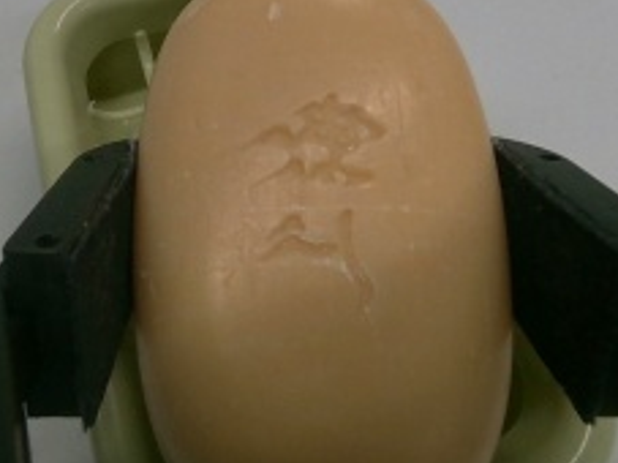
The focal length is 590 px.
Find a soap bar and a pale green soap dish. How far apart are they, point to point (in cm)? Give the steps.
Soap bar: at (325, 295), depth ≈ 7.2 cm
Pale green soap dish: at (99, 28), depth ≈ 13.1 cm
Offset in the image plane ≈ 6.1 cm
Depth offset = 13.1 - 7.2 = 5.9 cm
Distance = sqrt(offset in the image plane^2 + depth offset^2) = sqrt(6.1^2 + 5.9^2) = 8.5 cm
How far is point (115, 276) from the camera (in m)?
0.08
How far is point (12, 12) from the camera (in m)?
0.17
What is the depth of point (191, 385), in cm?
7.2
